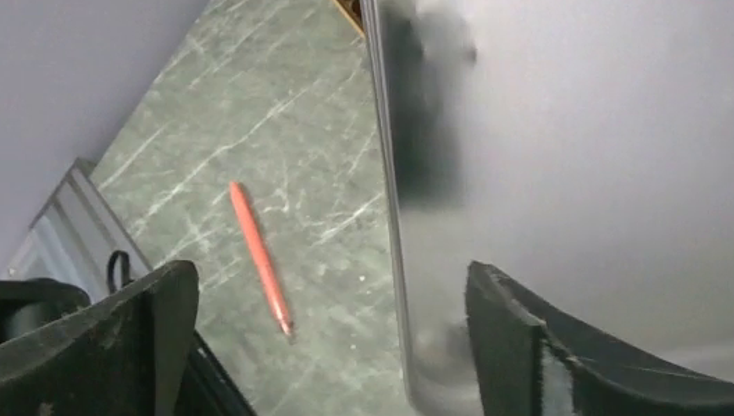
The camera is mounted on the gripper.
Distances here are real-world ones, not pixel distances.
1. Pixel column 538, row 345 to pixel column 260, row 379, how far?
approximately 0.356 metres
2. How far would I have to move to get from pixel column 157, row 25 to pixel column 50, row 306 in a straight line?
approximately 0.355 metres
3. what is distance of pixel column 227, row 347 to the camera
approximately 0.443 metres
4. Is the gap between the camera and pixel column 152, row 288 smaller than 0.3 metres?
yep
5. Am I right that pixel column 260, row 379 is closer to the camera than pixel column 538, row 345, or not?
nope
